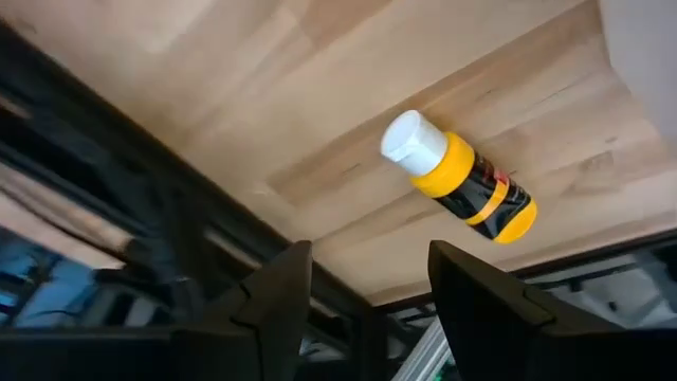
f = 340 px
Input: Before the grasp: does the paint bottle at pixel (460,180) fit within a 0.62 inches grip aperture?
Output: nope
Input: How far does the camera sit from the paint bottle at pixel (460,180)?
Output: 17.3 centimetres
